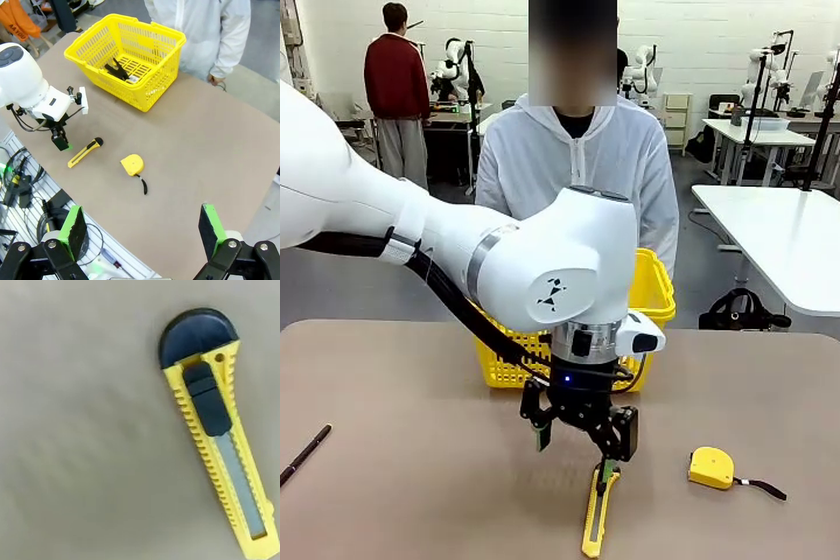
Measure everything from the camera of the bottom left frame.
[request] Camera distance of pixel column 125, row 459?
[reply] around 21.4 centimetres
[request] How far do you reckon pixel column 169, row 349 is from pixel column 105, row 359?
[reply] around 3.1 centimetres
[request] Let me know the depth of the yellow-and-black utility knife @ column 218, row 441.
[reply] around 20.5 centimetres
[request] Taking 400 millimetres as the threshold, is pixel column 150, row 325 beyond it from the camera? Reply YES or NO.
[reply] NO
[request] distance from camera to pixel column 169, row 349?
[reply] around 18.6 centimetres
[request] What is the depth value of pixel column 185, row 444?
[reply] around 21.0 centimetres
